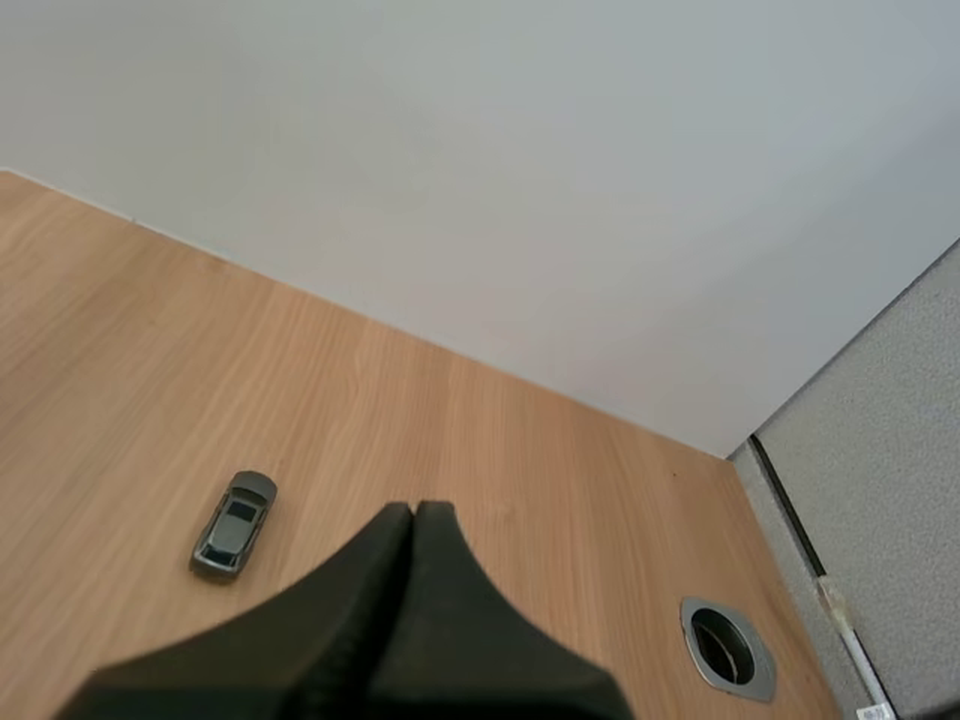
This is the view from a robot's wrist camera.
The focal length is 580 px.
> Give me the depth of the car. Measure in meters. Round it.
0.29
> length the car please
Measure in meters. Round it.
0.06
